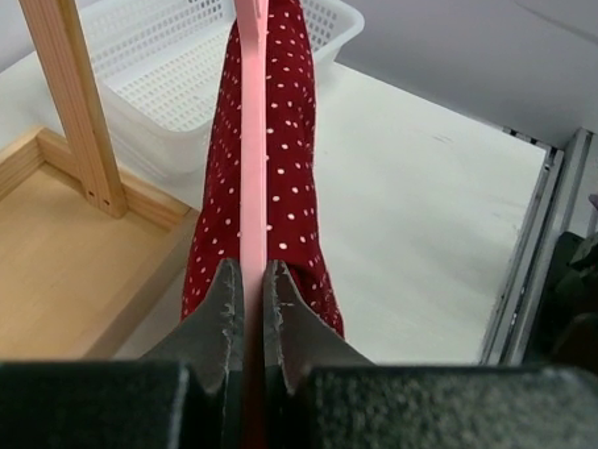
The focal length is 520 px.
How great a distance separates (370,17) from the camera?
2.568 feet

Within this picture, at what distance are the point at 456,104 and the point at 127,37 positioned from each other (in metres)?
0.504

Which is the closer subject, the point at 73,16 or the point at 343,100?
the point at 73,16

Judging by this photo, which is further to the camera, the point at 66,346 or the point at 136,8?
the point at 136,8

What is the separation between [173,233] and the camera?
50.2 cm

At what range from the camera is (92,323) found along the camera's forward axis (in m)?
0.437

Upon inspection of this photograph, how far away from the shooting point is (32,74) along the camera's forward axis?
0.682 metres

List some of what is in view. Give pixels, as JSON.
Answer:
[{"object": "pink hanger", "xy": [256, 115]}]

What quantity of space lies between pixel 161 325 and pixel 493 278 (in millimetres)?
362

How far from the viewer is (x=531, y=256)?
61.5 cm

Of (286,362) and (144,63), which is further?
(144,63)

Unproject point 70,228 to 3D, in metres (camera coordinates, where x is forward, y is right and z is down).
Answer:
(0.542, -0.248, 0.004)

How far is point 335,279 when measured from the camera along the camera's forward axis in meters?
0.556

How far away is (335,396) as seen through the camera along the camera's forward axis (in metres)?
0.034

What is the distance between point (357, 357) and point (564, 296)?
0.531 meters

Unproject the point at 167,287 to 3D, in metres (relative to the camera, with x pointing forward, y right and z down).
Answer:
(0.520, -0.135, 0.064)

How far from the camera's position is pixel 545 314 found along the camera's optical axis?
1.828 ft

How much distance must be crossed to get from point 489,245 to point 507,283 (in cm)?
5.0
